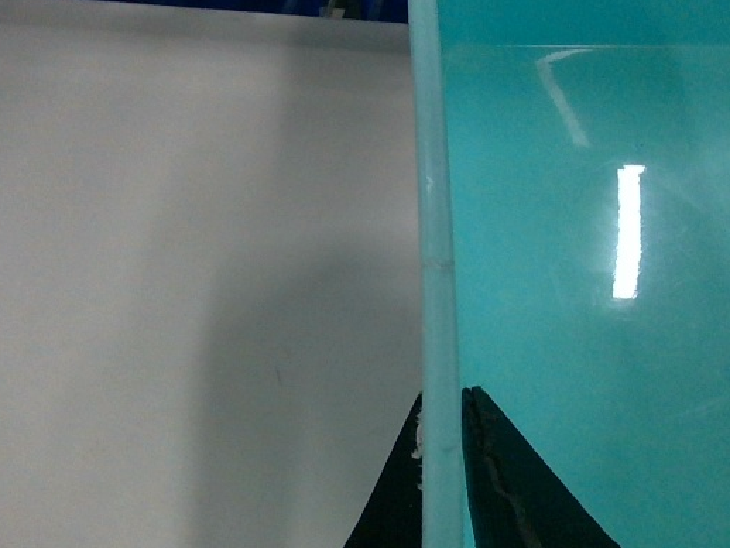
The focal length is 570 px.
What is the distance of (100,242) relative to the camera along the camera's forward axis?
29.7cm

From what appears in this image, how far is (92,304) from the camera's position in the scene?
277mm

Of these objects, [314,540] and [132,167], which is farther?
[132,167]

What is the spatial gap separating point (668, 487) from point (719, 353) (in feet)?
0.134

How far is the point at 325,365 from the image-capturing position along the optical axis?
25.3 centimetres

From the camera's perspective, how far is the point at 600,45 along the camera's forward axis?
0.186m

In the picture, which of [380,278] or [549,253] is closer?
[549,253]

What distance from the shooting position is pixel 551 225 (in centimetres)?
16.8

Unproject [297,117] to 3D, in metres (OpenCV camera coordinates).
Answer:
(-0.040, -0.092, 0.341)

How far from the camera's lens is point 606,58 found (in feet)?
0.606

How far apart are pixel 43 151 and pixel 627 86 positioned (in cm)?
30.7

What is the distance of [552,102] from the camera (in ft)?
0.592

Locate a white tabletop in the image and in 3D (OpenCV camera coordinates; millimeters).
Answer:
[153, 209], at (-110, -34, 308)

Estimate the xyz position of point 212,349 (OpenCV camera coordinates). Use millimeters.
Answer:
(-68, 34, 261)

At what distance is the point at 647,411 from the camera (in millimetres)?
152

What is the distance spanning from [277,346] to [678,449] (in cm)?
16.7

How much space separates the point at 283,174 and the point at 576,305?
7.82 inches

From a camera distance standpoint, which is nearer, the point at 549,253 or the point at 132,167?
the point at 549,253
